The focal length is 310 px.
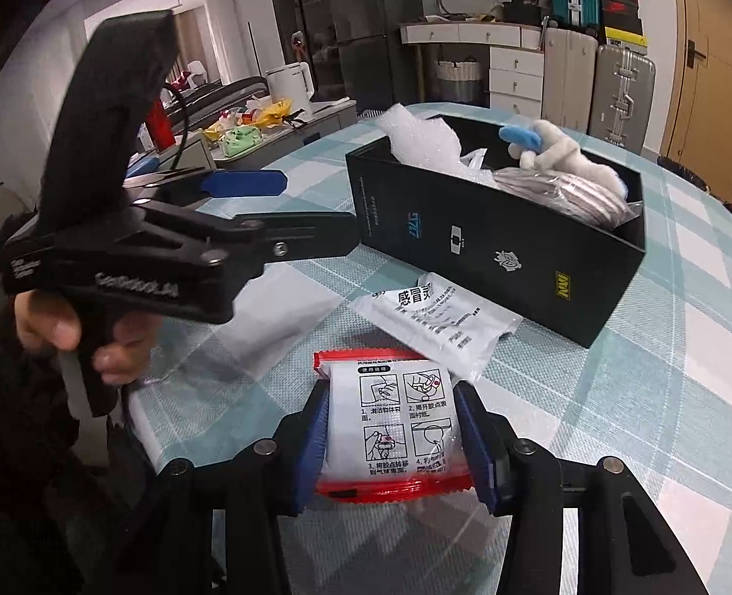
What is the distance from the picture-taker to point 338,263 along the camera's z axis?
0.217 metres

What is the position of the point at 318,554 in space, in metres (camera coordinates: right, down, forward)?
(-0.023, 0.107, 0.095)

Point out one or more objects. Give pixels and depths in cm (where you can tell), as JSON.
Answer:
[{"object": "table", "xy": [656, 392]}, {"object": "red-edged packet", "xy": [390, 432], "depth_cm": 9.5}, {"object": "black box", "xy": [505, 246], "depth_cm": 14.4}, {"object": "white sachet", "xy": [440, 321], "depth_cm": 14.1}]

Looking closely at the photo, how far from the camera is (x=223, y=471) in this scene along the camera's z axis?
66 millimetres

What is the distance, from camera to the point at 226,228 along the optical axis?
8.7 centimetres

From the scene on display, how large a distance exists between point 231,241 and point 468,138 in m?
0.219

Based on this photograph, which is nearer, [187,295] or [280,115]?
[187,295]

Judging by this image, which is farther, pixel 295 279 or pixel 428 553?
pixel 295 279

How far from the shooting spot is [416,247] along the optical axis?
192 mm

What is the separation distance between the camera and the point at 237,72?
8.495 ft

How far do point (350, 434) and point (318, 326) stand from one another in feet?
0.300

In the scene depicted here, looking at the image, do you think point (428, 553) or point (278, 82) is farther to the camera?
point (278, 82)

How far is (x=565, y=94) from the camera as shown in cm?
118.1

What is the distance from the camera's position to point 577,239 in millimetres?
112

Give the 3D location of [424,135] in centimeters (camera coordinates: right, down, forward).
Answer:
(3.3, -9.6, 16.2)

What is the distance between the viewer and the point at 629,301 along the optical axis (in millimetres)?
153

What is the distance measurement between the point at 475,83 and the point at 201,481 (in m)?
2.220

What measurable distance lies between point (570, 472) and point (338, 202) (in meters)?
0.269
